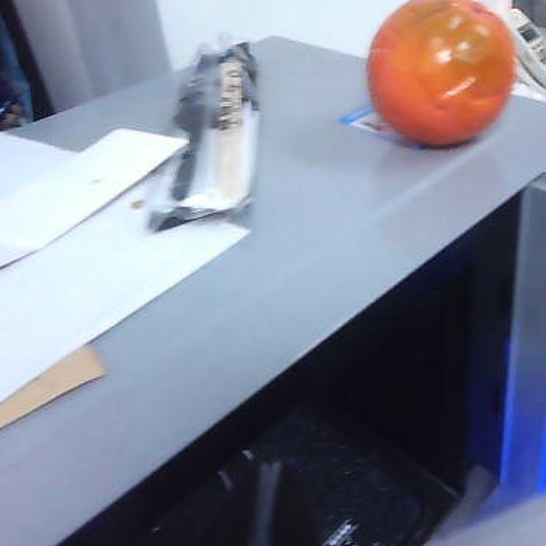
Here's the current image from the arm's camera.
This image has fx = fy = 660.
(1) If the orange @ (440, 67) should be pushed toward the wrapped dark packet @ (208, 133), do the fingers go on its right or left side in the camera image?
Solution: right
(2) Looking through the camera, which side of the wrapped dark packet @ (208, 133) does the orange @ (440, 67) sit on, right or left?
Solution: right
